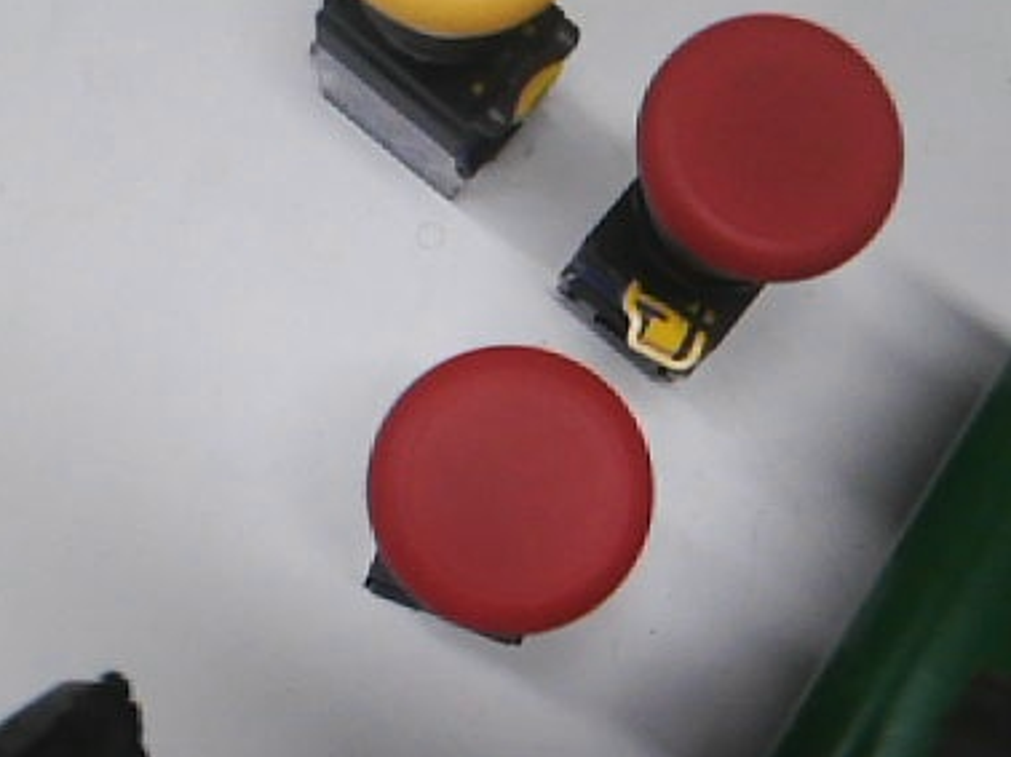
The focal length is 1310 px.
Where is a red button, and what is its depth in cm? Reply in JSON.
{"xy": [771, 148], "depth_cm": 18.2}
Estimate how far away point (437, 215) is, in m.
0.25
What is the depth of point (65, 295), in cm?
24.1
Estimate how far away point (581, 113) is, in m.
0.26
